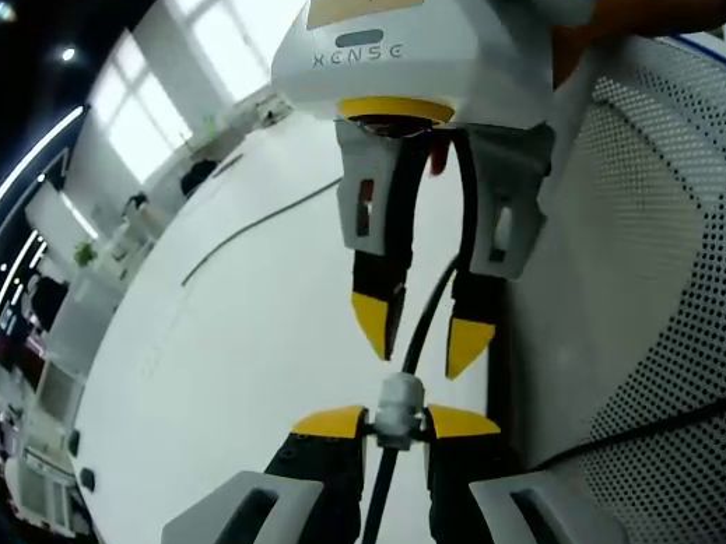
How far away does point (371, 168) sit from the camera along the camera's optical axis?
0.117 meters

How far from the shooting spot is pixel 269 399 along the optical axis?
297 mm

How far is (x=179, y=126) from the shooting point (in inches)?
88.48

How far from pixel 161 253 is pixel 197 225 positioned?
0.695 ft

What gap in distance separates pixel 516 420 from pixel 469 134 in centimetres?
20.4

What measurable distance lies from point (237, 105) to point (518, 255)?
270.9 centimetres

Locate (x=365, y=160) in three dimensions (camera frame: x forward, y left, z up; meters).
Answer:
(0.116, 0.000, 0.046)

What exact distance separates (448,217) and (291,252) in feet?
0.802

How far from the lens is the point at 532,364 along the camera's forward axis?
0.666 feet

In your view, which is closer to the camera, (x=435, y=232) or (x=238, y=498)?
(x=238, y=498)

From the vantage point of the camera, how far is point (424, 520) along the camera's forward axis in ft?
0.529

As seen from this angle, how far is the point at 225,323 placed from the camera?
422 millimetres

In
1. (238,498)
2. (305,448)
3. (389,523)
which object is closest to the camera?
(238,498)

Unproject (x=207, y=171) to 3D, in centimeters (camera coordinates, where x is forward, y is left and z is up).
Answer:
(133.6, 82.1, 51.9)

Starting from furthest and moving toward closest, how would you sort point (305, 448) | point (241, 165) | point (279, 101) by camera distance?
point (279, 101)
point (241, 165)
point (305, 448)

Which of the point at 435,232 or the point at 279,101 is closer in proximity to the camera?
the point at 435,232

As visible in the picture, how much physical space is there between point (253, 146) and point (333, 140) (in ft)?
2.137

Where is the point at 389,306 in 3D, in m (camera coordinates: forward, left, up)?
(0.140, -0.013, -0.017)

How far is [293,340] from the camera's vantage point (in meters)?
0.337

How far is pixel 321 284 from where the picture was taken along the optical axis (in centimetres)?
37.8

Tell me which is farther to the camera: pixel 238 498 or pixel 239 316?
pixel 239 316

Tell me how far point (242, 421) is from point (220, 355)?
0.120m

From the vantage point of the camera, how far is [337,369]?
0.286 metres
